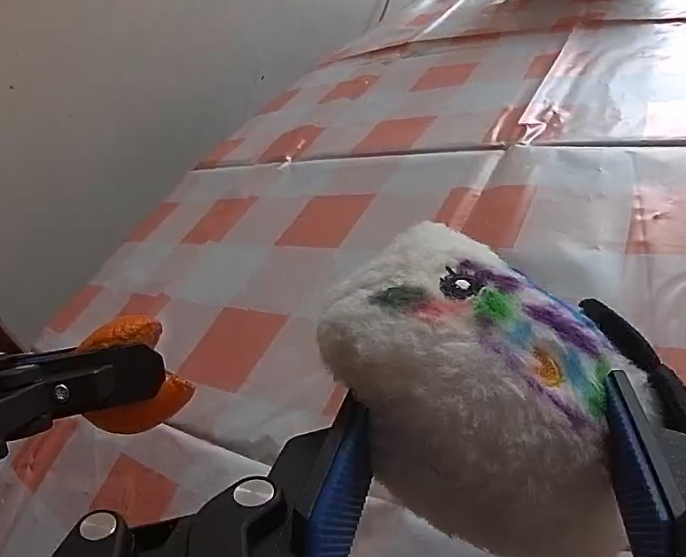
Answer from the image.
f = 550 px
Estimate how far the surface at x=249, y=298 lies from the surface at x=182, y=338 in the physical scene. 2.0 inches.
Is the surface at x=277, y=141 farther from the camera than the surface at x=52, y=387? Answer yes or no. Yes.
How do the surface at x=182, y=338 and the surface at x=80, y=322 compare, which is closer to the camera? The surface at x=182, y=338.
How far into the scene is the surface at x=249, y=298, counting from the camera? 13.1 inches.
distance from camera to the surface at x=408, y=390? 3.9 inches.
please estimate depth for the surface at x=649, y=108 12.4 inches.
